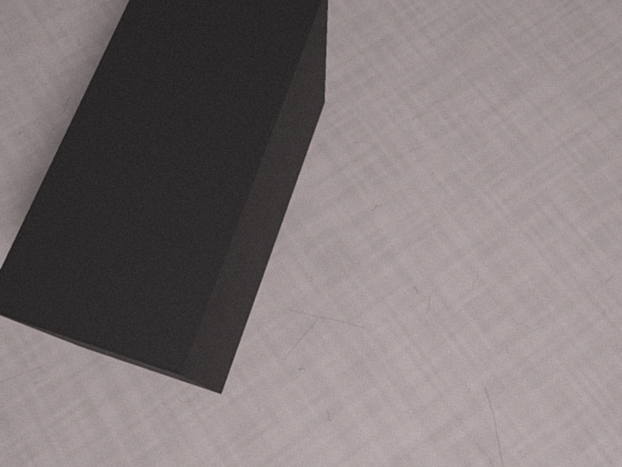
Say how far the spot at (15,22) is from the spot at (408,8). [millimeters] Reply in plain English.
approx 162 mm
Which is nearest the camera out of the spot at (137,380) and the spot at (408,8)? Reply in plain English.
The spot at (137,380), I think.
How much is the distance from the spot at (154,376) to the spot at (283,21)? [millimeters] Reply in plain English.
Roughly 125 mm.
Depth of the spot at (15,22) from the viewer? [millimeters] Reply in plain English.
Somewhere near 268 mm.
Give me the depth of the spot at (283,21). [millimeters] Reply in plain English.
Roughly 183 mm.
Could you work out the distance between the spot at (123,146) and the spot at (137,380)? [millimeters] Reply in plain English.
Around 91 mm.
